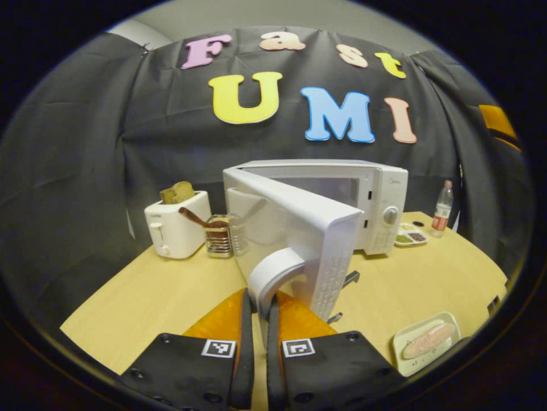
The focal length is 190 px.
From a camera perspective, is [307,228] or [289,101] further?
[289,101]

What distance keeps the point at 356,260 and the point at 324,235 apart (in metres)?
0.43

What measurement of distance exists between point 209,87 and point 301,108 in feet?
1.52

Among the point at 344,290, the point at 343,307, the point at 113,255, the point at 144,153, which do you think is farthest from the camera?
the point at 144,153

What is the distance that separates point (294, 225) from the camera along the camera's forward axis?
0.408 ft

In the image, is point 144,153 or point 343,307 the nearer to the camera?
point 343,307

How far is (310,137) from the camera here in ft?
2.59

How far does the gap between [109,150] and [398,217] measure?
118.2 centimetres

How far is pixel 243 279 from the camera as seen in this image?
15.77 inches

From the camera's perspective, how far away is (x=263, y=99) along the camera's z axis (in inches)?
28.23

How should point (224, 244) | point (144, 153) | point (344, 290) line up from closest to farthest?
1. point (344, 290)
2. point (224, 244)
3. point (144, 153)

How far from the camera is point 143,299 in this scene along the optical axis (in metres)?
0.28

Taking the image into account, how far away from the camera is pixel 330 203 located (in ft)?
0.41

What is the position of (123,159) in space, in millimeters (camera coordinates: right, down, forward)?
(-768, -280, 675)

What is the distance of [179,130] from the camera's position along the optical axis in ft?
2.34

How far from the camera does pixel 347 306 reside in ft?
0.94

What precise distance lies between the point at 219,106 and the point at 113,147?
0.58 meters

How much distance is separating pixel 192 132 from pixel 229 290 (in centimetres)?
76.3

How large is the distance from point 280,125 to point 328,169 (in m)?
0.51

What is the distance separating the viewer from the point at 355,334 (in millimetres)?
64

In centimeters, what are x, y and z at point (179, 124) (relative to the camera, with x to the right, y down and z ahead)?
(-43.6, -44.3, 70.5)

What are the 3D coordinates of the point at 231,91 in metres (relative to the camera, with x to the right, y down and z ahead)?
(-0.187, -0.621, 0.689)

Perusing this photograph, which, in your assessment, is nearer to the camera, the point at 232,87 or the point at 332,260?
the point at 332,260
